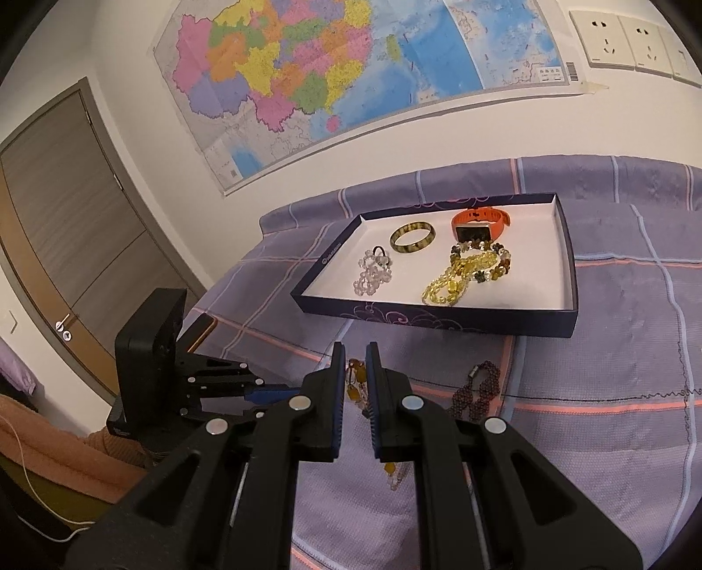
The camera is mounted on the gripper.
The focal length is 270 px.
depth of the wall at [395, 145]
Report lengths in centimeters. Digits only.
42.3
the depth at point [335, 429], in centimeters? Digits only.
7.4
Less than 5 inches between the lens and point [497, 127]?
no
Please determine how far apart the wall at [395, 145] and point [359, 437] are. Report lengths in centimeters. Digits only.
43.7
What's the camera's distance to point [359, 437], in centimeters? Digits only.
18.0
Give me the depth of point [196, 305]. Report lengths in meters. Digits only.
0.528
